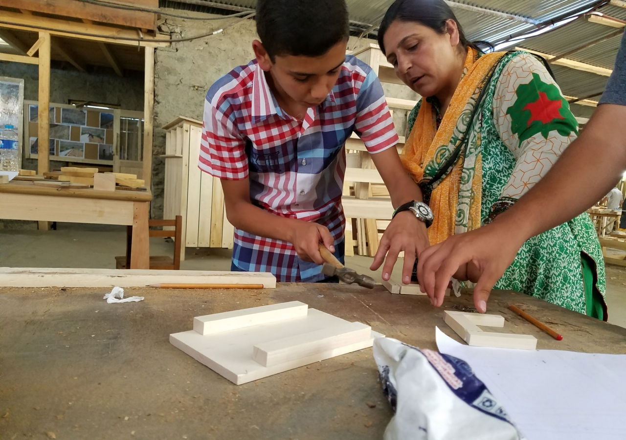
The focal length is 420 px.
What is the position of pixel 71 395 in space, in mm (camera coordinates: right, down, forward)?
(-331, 240, 580)

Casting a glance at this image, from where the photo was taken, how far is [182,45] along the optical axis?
237 inches

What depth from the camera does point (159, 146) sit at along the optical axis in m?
6.29

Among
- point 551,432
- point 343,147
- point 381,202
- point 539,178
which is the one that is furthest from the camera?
point 381,202

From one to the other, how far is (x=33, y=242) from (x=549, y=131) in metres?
6.06

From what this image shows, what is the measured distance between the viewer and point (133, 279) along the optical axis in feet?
3.64

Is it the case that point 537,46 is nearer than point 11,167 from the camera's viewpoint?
No

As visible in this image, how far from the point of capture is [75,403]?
56 cm

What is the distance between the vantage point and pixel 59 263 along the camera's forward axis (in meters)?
4.34

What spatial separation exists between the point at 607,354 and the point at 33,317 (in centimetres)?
116

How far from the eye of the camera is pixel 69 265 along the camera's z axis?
167 inches

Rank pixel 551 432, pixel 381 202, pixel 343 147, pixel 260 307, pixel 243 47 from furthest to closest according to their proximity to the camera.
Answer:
1. pixel 243 47
2. pixel 381 202
3. pixel 343 147
4. pixel 260 307
5. pixel 551 432

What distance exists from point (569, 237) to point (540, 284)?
0.56 feet

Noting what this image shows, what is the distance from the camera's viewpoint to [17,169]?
5328mm

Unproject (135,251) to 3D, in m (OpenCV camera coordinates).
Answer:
(-1.07, 0.19, 2.55)

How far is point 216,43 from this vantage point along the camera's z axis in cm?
616

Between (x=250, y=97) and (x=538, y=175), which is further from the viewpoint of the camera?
(x=250, y=97)

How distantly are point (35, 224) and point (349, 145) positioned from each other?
5.64m

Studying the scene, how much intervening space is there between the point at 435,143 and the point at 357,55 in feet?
7.10

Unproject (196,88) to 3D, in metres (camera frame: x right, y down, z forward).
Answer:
(-1.70, -1.92, 6.17)

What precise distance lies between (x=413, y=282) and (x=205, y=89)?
18.5ft

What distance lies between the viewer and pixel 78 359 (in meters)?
0.69

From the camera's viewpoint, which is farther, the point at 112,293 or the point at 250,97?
the point at 250,97
